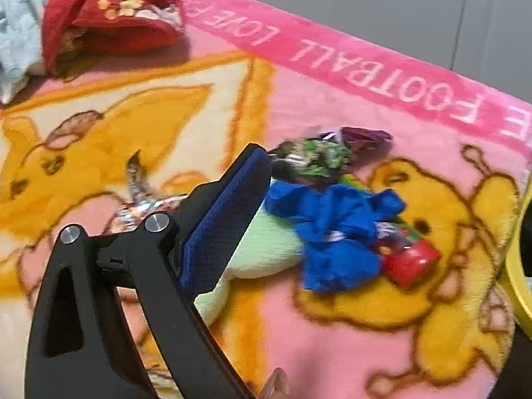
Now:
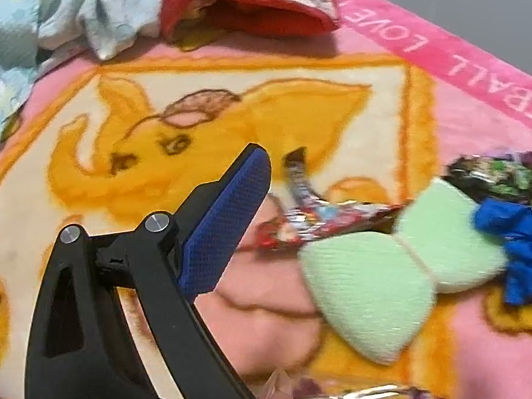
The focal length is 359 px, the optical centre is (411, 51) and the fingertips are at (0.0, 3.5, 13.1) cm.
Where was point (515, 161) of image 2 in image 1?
[332, 139]
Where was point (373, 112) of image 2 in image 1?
[210, 109]
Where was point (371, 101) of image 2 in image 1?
[210, 99]
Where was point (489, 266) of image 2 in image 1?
[280, 251]
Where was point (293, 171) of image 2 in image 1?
[130, 173]
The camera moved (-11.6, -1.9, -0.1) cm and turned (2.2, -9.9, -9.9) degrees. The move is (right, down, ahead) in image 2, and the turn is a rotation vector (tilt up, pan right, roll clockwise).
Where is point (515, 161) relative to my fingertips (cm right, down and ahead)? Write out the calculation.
Match in image 1: (332, 139)
Lens distortion: too large to triangulate
Depth by eye ≈ 29.0 cm
Right of the camera ≈ 9.0 cm
Down from the camera ≈ 9.6 cm
Offset = (right, down, depth) - fingertips = (9.0, 9.6, 29.0) - (0.0, 3.5, 13.1) = (9.0, 6.1, 15.9) cm
If I closed now, would that point be between the fingertips? no
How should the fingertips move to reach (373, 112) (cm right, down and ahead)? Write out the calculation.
Match in image 1: (210, 109)
Lens distortion: too large to triangulate
Depth by eye ≈ 34.2 cm
Right of the camera ≈ -3.7 cm
Down from the camera ≈ 6.0 cm
Offset = (right, down, depth) - fingertips = (-3.7, 6.0, 34.2) - (0.0, 3.5, 13.1) = (-3.7, 2.5, 21.1) cm
If I closed now, would that point be between the fingertips? no
